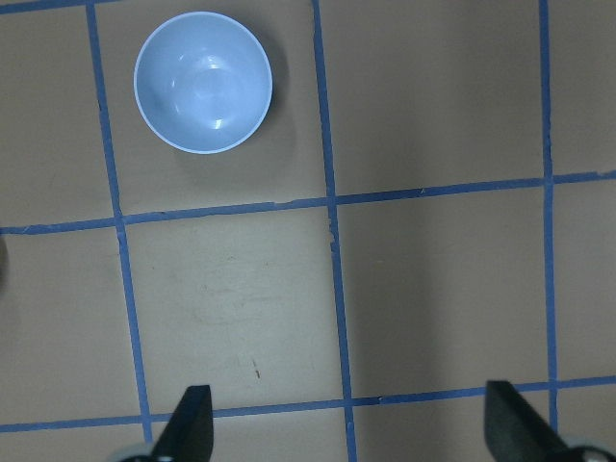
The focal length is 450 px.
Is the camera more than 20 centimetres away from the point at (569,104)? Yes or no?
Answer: yes
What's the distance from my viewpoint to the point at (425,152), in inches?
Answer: around 19.4 inches
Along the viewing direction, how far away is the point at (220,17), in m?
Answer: around 0.427 metres
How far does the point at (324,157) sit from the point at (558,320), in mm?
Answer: around 327 millimetres
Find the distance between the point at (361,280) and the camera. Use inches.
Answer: around 20.1 inches
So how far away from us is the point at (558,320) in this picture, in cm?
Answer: around 51.3 centimetres
